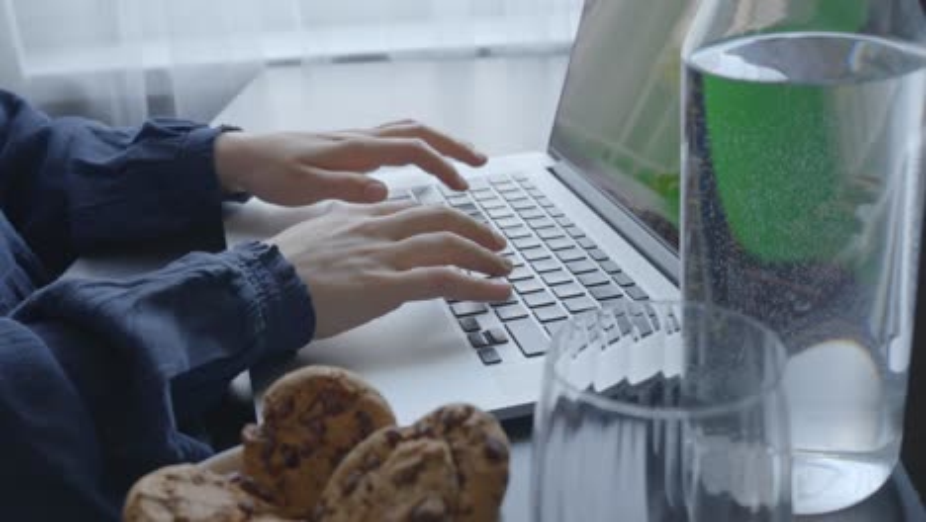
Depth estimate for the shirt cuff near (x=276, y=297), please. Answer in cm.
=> 113.5 cm
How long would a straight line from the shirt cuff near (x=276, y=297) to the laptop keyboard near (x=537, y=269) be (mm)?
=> 232 mm
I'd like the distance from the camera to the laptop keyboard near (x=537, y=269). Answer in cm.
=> 126.2 cm
